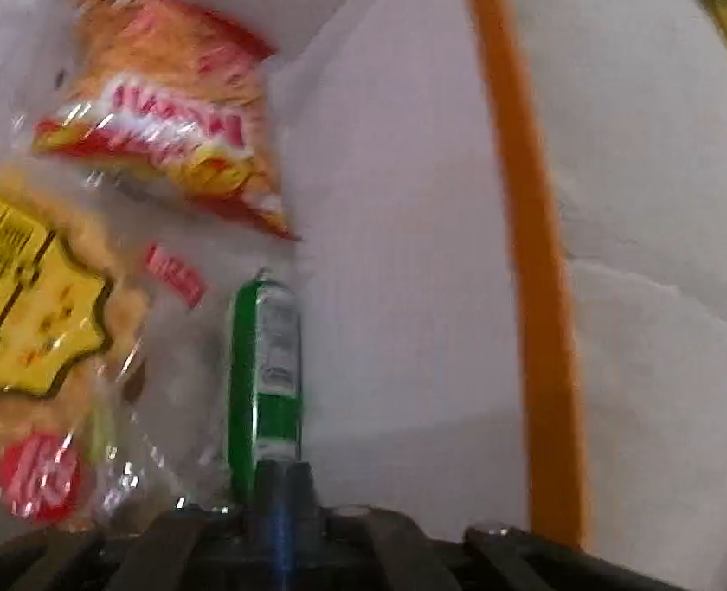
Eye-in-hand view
I want to know how far point (484, 265) is from the camera. No need to be exact.
About 142 millimeters.
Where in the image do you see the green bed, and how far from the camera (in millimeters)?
I can't find the green bed in this picture.
what is distance of the green packet to the camera
No need to be exact.
The camera is 183 millimeters from the green packet.
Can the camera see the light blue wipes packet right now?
No
